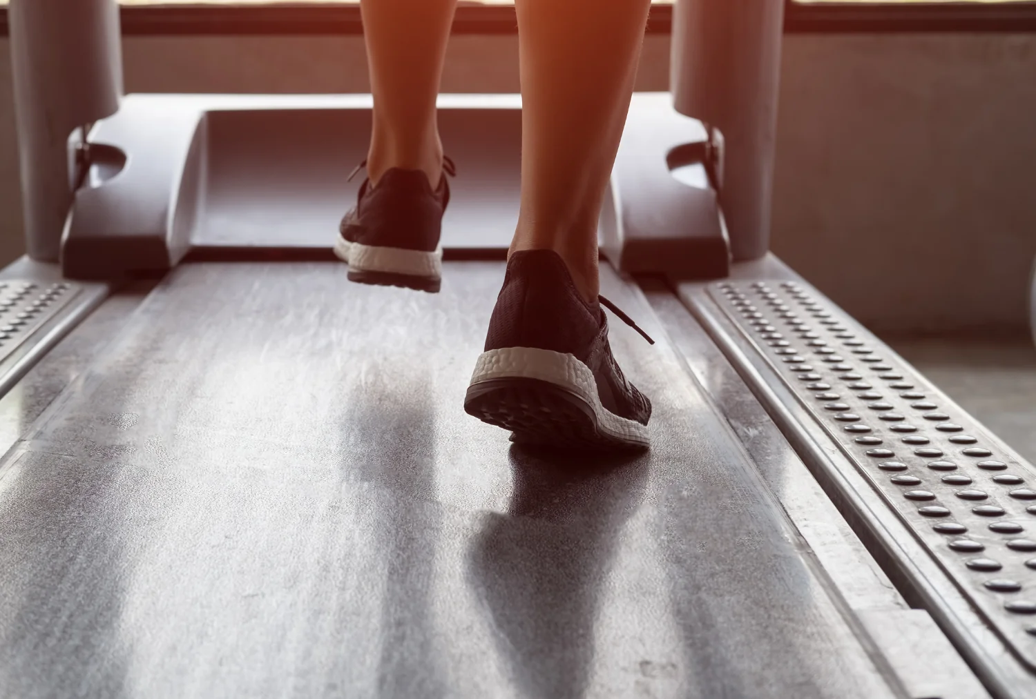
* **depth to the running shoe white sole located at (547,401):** 44.2 inches
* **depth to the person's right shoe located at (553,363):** 44.2 inches
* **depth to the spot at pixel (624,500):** 44.8 inches
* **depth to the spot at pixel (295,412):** 51.4 inches
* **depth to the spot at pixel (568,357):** 44.6 inches
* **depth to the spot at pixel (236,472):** 46.4 inches
